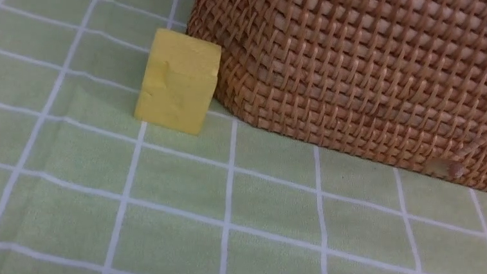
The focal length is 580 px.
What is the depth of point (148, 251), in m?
0.236
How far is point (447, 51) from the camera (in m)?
0.268
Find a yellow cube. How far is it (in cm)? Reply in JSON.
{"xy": [183, 63], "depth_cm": 27.1}
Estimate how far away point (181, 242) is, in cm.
24.4
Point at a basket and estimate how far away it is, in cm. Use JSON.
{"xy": [414, 55], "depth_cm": 27.0}
